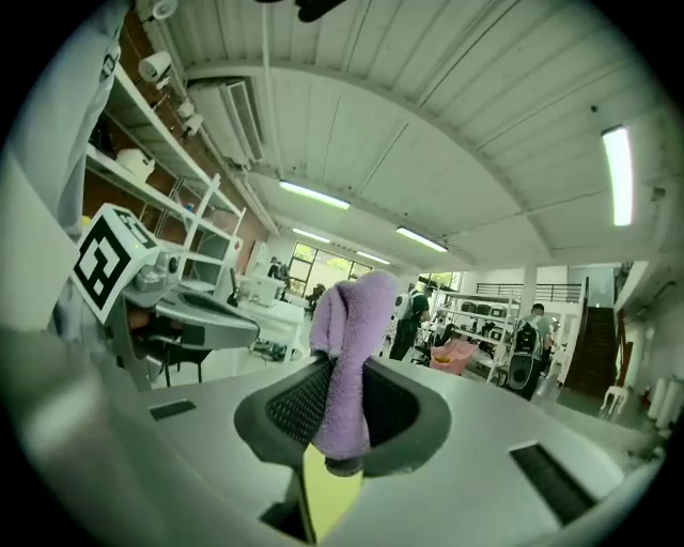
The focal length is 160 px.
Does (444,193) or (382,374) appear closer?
(382,374)

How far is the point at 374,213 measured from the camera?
310.2 cm

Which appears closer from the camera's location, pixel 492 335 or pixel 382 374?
pixel 382 374

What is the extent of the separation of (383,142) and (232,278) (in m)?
3.15

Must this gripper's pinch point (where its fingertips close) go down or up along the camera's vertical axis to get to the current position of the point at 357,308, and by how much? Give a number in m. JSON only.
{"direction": "up", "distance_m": 0.033}

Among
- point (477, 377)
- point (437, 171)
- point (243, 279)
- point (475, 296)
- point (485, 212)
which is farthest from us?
point (243, 279)

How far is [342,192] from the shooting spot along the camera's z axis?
115.39 inches

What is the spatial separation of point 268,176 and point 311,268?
2.88 meters

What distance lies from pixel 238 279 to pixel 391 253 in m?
4.45

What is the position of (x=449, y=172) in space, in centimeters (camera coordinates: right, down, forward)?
(134.4, -137.7, 168.7)

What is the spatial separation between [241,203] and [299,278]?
8.753ft

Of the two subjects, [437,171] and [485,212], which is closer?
[437,171]

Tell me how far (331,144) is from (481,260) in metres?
4.28

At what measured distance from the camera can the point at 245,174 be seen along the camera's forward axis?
2419mm

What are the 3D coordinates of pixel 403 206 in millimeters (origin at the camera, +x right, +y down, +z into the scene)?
(1067, -1336, 2817)

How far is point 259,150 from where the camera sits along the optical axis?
1.88m

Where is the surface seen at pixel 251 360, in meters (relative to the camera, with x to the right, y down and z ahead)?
(-1.340, 1.174, 1.925)

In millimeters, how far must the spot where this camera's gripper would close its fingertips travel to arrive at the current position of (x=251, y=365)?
2448

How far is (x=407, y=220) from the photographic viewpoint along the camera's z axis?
127.12 inches

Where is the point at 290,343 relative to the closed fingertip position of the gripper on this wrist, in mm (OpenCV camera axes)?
(-577, 629, 1430)

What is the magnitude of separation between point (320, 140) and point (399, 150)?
3.570 ft

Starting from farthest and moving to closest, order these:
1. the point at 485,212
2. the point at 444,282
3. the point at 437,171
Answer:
the point at 444,282 → the point at 485,212 → the point at 437,171

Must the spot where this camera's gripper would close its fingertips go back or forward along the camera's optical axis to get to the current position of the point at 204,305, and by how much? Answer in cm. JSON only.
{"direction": "forward", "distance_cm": 4.0}

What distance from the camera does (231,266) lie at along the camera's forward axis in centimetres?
275.8

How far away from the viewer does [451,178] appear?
1.76 meters

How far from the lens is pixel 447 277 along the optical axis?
464.0 cm

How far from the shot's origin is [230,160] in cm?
211.5
